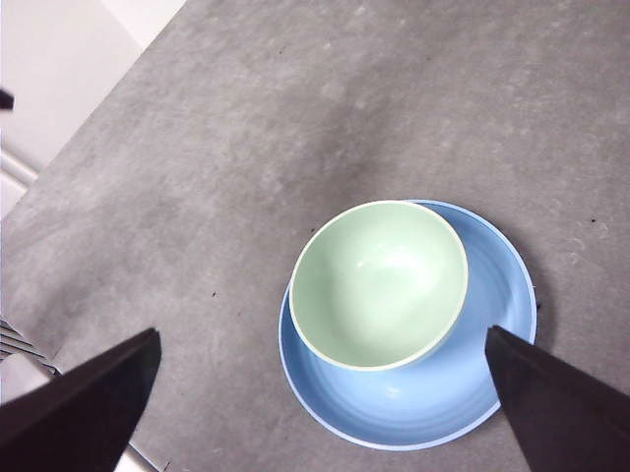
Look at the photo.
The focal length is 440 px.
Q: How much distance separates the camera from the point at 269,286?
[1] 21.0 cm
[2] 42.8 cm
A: [2] 42.8 cm
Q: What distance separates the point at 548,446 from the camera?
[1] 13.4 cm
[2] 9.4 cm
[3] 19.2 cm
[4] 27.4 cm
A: [2] 9.4 cm
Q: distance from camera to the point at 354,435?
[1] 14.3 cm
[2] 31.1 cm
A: [2] 31.1 cm
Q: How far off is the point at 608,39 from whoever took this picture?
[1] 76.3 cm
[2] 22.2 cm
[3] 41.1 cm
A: [3] 41.1 cm
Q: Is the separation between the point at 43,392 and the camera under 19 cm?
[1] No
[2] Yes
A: [2] Yes
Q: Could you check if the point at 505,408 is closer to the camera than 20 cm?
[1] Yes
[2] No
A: [1] Yes
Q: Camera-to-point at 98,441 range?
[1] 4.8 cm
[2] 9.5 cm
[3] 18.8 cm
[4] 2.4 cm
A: [2] 9.5 cm
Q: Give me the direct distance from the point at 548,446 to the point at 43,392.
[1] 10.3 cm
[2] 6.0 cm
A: [1] 10.3 cm
